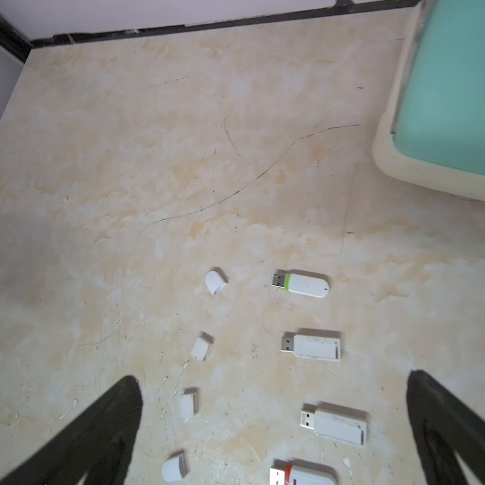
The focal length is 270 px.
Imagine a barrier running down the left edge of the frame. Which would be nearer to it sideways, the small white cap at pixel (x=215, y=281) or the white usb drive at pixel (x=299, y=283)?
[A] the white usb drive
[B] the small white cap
[B] the small white cap
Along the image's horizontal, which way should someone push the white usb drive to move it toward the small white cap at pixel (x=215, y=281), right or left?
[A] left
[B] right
[A] left
